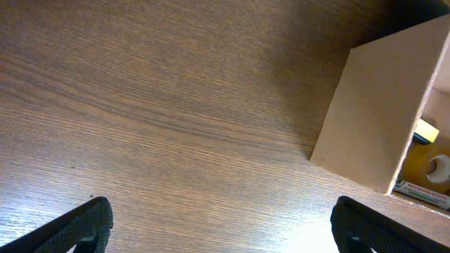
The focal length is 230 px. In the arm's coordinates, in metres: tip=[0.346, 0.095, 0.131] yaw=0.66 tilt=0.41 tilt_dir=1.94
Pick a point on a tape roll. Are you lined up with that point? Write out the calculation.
Tape roll: pixel (425, 171)
Spot straight below the gripper: (207, 151)
Offset right in the image ≈ 0.259 m
Offset up in the image ≈ -0.026 m
Image right, in the arm's axes = (cos(yaw), sin(yaw)) = (cos(0.66), sin(0.66)) = (0.790, 0.613)
Image up, in the arm's axes = (-sin(yaw), cos(yaw)) = (-0.613, 0.790)
Move = offset right × image right + offset up × image up = 0.259 × (0.790, 0.613) + (-0.026) × (-0.613, 0.790) = (0.221, 0.138) m
New position = tip + move = (0.346, 0.095) + (0.221, 0.138) = (0.567, 0.233) m
Length of the move = √(0.221² + 0.138²) = 0.261 m
Lined up (within 0.02 m)? 0.261 ≥ 0.02, so no
